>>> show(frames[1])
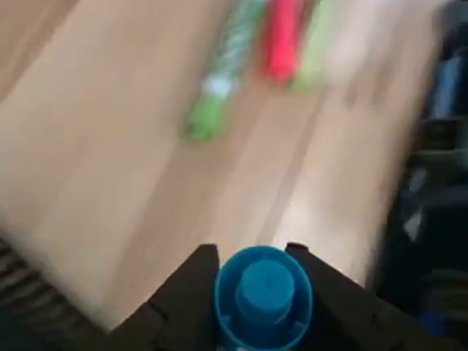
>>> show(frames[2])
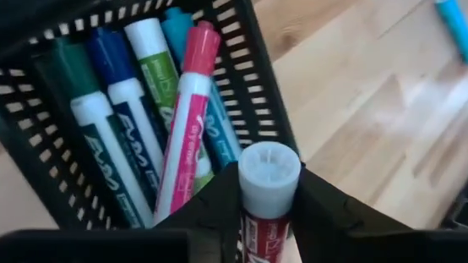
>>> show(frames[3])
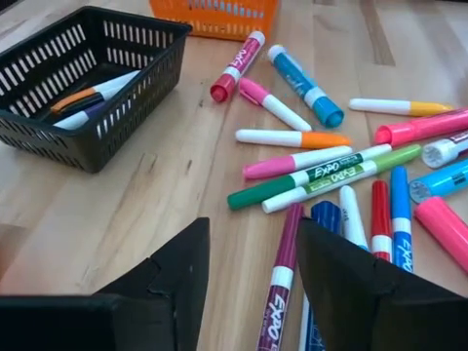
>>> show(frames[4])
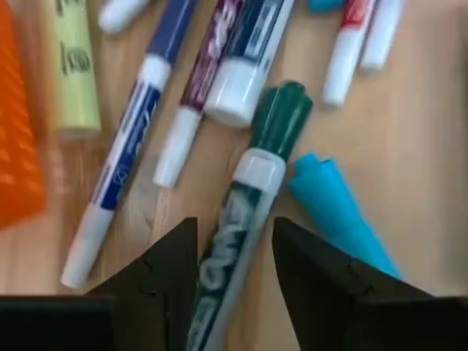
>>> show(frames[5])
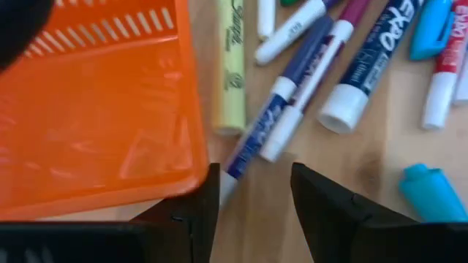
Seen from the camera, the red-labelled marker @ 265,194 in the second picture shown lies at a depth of 8 centimeters.
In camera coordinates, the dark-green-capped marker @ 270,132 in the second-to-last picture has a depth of 11 centimeters.
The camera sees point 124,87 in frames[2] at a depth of 14 centimeters.
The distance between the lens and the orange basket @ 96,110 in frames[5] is 14 centimeters.
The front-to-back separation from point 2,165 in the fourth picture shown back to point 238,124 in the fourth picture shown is 4 centimeters.
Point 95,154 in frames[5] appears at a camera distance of 13 centimeters.
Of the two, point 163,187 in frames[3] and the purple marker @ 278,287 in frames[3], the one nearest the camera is the purple marker @ 278,287 in frames[3].
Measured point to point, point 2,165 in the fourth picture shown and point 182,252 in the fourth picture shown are 5 centimeters apart.
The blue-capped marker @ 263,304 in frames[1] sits 8 centimeters from the camera.
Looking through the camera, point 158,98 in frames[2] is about 14 centimeters away.
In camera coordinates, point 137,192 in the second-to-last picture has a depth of 12 centimeters.
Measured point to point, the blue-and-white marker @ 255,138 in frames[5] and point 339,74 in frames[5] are 6 centimeters apart.
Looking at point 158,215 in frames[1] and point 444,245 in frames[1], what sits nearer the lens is point 158,215 in frames[1].
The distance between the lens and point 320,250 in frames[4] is 8 centimeters.
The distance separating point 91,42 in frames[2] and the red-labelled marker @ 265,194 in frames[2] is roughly 11 centimeters.
